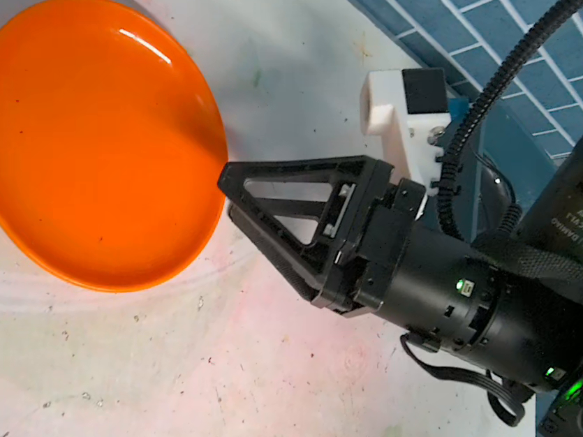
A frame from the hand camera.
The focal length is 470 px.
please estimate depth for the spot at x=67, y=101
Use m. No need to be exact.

0.25m

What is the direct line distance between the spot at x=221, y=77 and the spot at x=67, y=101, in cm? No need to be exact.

12cm

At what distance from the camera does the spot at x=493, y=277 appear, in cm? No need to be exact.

22cm

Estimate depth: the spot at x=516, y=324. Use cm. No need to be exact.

21cm

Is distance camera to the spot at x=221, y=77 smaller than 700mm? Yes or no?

yes

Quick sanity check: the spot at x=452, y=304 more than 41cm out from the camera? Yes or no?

no

